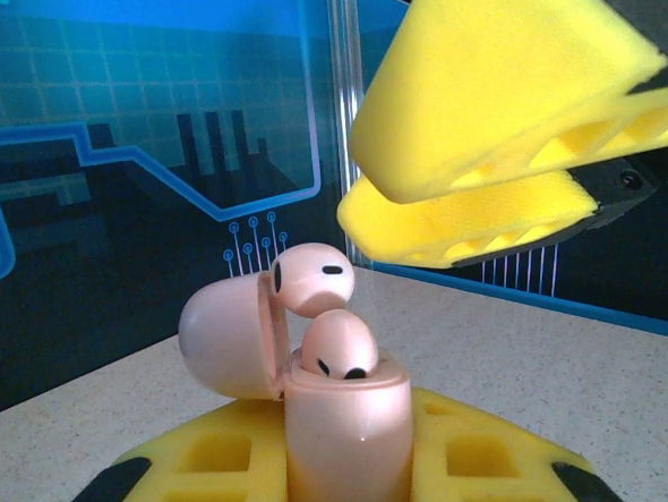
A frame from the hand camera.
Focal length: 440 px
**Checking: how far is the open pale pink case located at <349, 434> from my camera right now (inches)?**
Maybe 2.3 inches.

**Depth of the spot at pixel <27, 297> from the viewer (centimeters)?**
I'd estimate 49.3 centimeters.

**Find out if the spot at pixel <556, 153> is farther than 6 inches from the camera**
no

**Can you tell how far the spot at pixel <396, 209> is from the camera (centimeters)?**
About 9.7 centimeters.

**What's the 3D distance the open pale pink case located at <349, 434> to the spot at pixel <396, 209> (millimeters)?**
52 millimeters

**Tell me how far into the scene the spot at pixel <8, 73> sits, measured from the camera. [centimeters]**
That's 45.7 centimeters.

